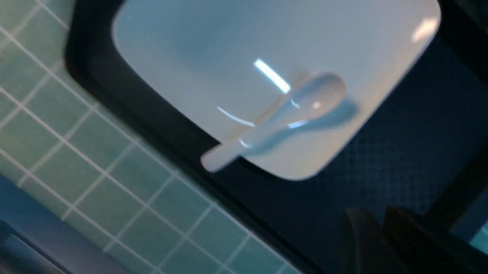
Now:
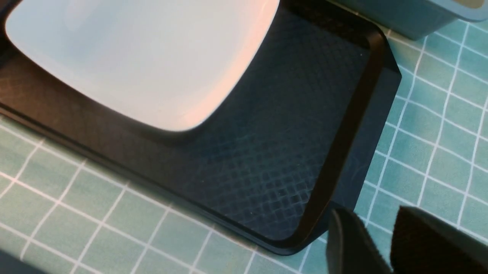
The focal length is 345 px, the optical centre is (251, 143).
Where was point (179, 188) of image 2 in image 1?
[265, 218]
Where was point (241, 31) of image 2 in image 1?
[379, 54]
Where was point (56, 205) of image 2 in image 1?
[144, 210]
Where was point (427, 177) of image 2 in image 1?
out of view
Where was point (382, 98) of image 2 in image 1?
out of view
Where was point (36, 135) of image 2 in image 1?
[132, 128]
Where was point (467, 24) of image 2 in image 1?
out of view
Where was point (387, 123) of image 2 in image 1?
out of view
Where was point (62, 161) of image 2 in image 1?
[155, 163]
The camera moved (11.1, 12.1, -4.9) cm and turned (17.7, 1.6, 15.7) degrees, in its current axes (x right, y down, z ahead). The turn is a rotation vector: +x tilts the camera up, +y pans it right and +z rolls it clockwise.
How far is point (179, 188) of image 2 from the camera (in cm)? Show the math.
Match in image 1: (265, 218)
Lens distortion: small
Without the rotation = (265, 218) rotated by (-17.7, -1.6, -15.7) degrees = (295, 334)
Disparity in y = 334 − 188 = 146 px
Pixels from centre = 334 − 143 = 191 px
Depth = (focal length × move down − pixels from centre × move ahead) ÷ disparity = (345 × 12.1 − 191 × (-4.9)) ÷ 146 = (4174.5 − (-935.9)) ÷ 146 = 5110.4 ÷ 146 = 35.0 cm
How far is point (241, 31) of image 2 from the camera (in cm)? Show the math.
Match in image 1: (379, 54)
Lens distortion: small
Without the rotation = (379, 54) rotated by (-17.7, -1.6, -15.7) degrees = (350, 133)
Disparity in x = 350 − 241 = 109 px
Pixels from centre = 350 − 251 = 99 px
Depth = (focal length × move right − pixels from centre × move ahead) ÷ disparity = (345 × 11.1 − 99 × (-4.9)) ÷ 109 = (3829.5 − (-485.1)) ÷ 109 = 4314.6 ÷ 109 = 39.6 cm
